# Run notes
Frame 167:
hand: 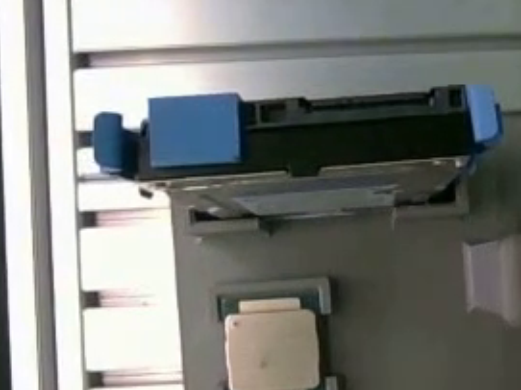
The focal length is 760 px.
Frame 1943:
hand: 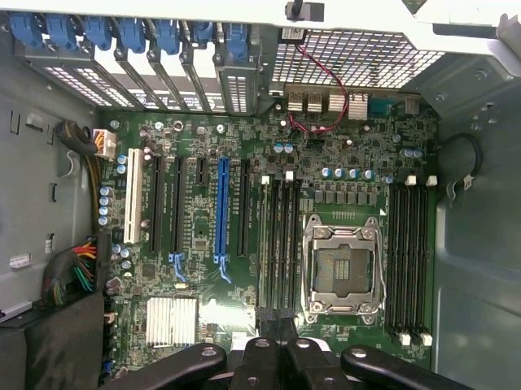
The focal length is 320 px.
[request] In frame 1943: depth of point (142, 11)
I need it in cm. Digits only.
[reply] 15.6
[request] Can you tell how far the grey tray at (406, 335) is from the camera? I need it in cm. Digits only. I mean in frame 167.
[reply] 35.9
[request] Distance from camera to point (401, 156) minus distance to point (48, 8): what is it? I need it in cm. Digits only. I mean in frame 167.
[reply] -18.7
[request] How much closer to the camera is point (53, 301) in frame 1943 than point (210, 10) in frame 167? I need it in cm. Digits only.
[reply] 16.9
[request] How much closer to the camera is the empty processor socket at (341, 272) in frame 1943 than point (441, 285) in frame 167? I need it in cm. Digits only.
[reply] 5.5
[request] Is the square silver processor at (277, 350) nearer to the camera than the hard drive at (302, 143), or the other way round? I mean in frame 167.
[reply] hard drive
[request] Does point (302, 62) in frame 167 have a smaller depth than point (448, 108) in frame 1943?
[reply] No.
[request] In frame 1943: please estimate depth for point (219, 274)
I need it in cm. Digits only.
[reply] 30.3
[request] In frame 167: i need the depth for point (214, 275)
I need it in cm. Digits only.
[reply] 37.6
